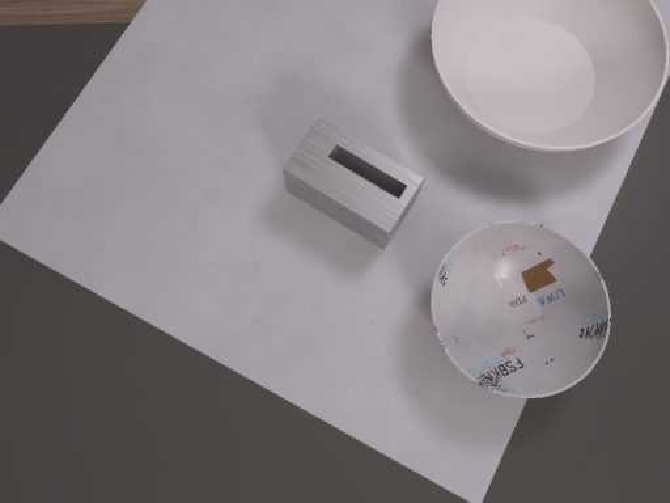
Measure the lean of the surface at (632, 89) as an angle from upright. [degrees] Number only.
37
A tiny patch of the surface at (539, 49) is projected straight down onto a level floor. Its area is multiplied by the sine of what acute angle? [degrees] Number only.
90
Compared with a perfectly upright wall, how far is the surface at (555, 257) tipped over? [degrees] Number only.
34
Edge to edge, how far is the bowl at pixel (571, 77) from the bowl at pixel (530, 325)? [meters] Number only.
0.057
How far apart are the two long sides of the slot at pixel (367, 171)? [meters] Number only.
0.012
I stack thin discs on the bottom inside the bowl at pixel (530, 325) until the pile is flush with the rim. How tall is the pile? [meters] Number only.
0.043
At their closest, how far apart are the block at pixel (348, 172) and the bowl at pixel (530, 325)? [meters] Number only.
0.042
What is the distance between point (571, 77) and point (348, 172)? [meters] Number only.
0.221
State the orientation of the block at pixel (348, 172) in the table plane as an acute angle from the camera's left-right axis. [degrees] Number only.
32
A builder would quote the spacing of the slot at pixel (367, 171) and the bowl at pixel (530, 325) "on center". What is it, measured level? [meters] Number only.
0.146
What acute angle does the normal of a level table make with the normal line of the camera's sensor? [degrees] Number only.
15
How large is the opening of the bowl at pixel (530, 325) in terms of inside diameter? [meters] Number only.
0.121
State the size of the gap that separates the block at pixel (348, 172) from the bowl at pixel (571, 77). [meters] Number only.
0.059
